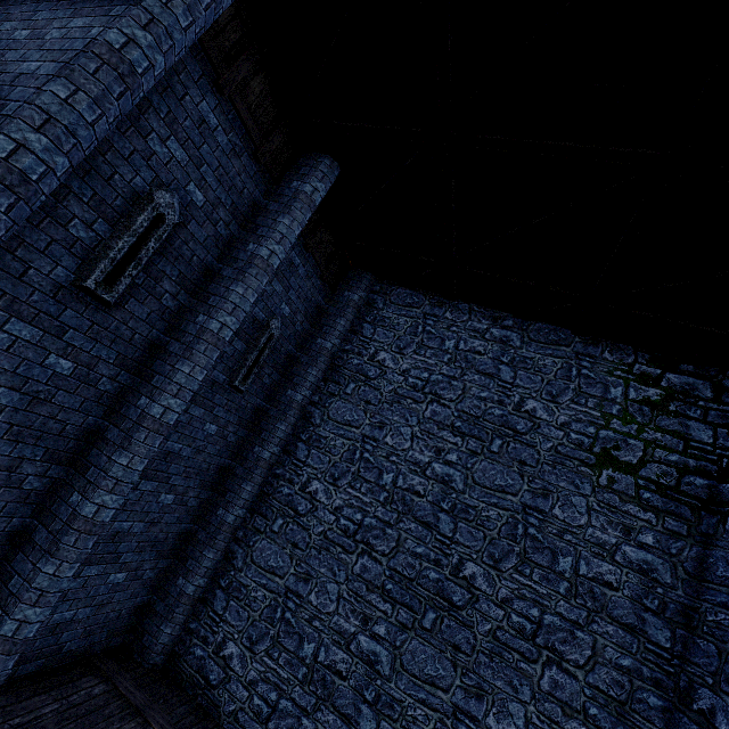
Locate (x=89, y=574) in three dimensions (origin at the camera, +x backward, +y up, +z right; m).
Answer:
(-6.05, -3.49, -4.57)

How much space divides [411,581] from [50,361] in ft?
22.2

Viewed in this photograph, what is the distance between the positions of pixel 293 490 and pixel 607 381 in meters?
7.12

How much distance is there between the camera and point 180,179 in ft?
17.0

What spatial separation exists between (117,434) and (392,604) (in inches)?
220

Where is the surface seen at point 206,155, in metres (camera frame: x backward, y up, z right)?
(-5.42, 3.11, -2.34)

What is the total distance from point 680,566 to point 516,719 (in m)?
3.64

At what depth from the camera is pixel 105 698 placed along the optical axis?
237 inches

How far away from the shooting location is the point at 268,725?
651 centimetres

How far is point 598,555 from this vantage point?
21.0 feet

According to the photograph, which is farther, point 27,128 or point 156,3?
point 156,3

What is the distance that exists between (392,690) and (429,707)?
65 cm

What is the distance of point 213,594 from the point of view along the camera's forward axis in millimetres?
7645

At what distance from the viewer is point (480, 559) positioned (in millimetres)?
6797

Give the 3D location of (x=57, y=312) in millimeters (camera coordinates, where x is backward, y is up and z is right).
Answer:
(-4422, 629, -3724)

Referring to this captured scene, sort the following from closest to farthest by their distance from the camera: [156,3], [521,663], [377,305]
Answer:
[156,3], [521,663], [377,305]

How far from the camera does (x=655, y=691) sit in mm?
5504

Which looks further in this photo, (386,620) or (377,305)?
(377,305)

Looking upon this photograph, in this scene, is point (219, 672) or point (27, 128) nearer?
point (27, 128)

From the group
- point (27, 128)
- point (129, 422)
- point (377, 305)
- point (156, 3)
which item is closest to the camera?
point (27, 128)

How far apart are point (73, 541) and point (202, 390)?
289 cm

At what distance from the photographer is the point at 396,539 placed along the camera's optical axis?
7.27 m

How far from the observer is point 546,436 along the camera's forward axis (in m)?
7.41
